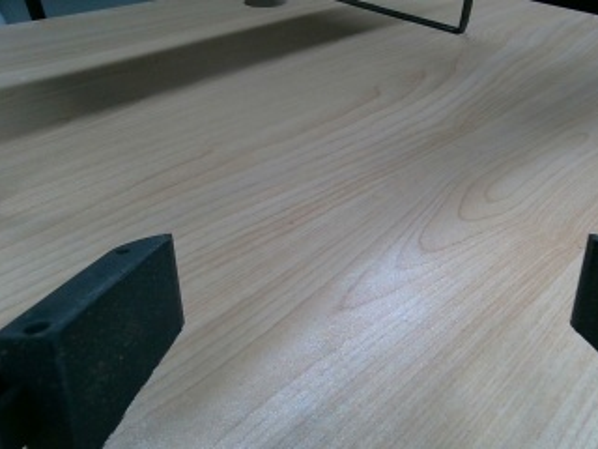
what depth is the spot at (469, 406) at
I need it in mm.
about 77 millimetres
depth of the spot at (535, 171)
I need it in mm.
about 139 millimetres
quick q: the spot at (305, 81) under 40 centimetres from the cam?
yep
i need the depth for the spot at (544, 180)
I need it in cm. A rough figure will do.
about 13 centimetres
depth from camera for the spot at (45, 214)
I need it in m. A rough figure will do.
about 0.13 metres
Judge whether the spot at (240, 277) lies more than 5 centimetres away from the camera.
yep
